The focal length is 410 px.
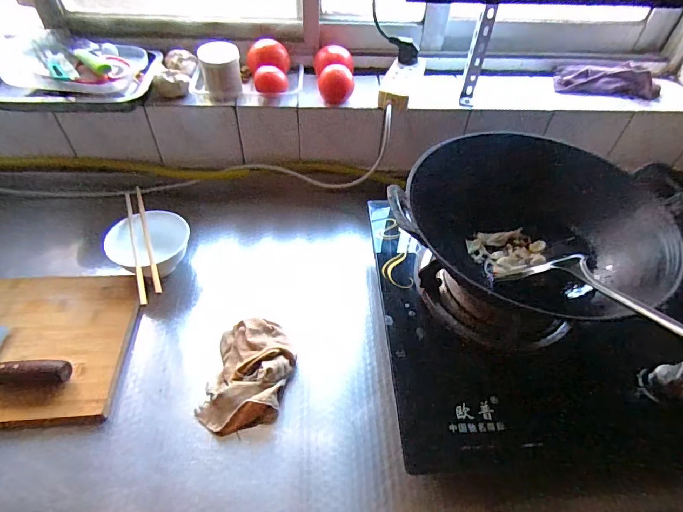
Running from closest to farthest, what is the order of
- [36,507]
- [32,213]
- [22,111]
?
[36,507] → [22,111] → [32,213]

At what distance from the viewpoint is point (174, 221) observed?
635 millimetres

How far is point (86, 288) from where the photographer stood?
0.593 meters

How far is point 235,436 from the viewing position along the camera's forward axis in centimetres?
49.3

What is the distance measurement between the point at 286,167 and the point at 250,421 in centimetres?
45.9

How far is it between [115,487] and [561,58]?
3.309 feet

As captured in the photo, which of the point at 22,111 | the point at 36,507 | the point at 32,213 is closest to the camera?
the point at 36,507

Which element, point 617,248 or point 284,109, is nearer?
point 617,248

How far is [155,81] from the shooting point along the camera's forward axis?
65.8 centimetres

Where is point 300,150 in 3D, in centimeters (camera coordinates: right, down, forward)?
(-7.4, -19.3, 74.6)

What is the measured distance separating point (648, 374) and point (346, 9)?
2.359 feet

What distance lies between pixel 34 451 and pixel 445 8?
88.5 centimetres

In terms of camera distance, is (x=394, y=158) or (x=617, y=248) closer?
(x=617, y=248)

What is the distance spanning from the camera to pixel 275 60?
27.71 inches

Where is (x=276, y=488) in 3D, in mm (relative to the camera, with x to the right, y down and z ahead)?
(-73, 261, 460)

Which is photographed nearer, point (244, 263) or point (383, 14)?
point (383, 14)

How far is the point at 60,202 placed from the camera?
847 mm

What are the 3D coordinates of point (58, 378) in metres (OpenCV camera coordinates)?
(-0.340, 0.147, 0.490)

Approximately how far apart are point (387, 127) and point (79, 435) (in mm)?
603

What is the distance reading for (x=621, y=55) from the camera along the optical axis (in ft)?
2.672

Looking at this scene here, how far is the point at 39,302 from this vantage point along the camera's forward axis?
1.878 ft

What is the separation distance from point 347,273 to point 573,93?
0.601m

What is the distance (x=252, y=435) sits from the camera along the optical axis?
49.5 cm
